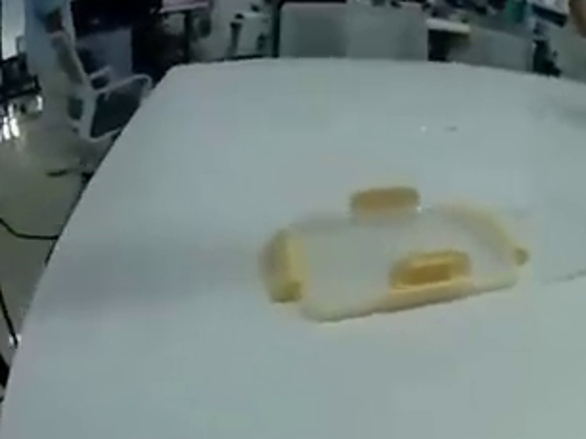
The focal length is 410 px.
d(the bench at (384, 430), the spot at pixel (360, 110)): 21.2 in
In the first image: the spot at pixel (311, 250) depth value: 12.6 in
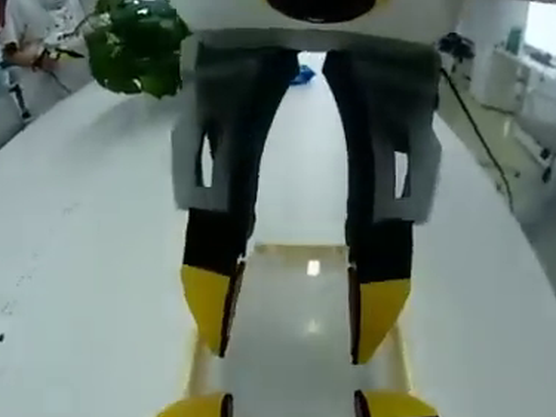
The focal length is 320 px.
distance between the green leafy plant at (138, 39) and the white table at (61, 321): 19.3 in
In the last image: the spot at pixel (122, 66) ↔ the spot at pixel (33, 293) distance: 17.9 in
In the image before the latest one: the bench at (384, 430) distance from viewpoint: 7.4 in
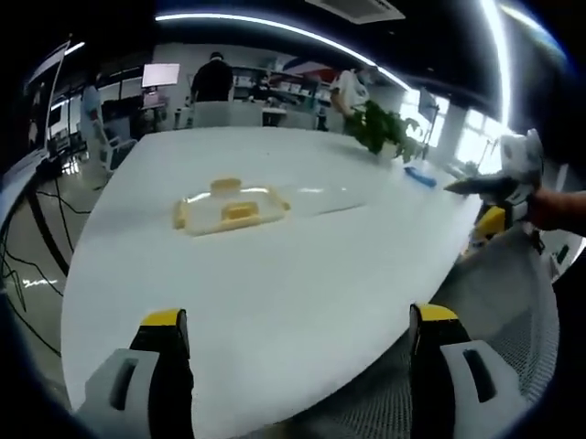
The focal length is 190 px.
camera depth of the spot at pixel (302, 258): 10.5 in
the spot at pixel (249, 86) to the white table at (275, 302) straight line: 211.0 in
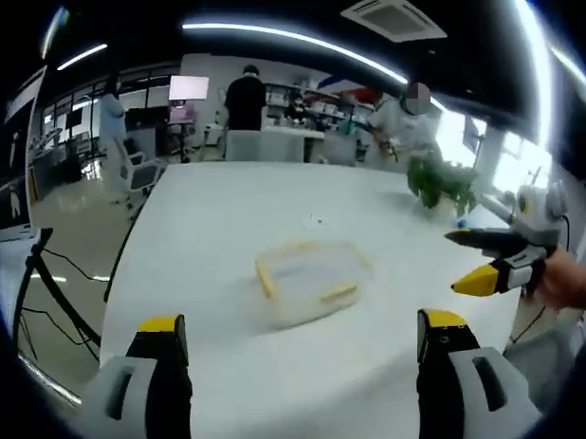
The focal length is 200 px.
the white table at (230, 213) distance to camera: 20.7 in
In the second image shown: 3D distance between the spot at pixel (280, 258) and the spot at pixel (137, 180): 10.1 in
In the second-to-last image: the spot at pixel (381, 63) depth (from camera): 144.7 in
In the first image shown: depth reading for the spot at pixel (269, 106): 26.0 in
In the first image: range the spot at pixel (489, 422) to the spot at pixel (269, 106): 22.9 in
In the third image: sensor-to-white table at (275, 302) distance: 7.9 in
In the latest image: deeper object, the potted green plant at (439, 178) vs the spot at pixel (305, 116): The spot at pixel (305, 116)
